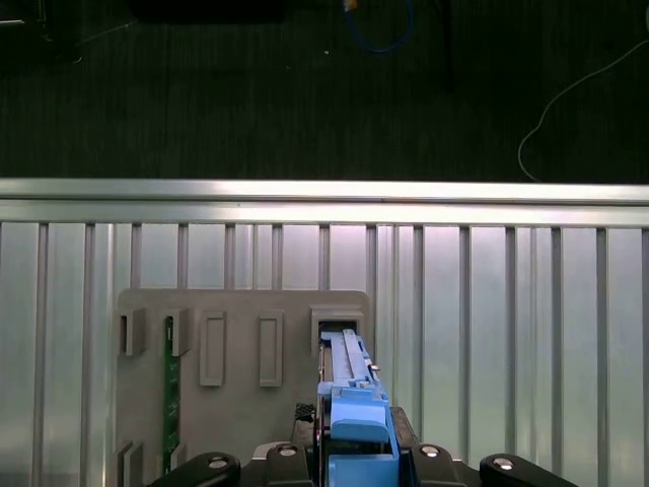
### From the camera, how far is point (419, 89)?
About 1.121 metres from the camera.

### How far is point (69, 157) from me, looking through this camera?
1.105 metres or so.

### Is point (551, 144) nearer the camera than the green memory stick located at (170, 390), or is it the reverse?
It looks like the green memory stick located at (170, 390) is nearer.

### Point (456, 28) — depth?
Maybe 1.132 metres.

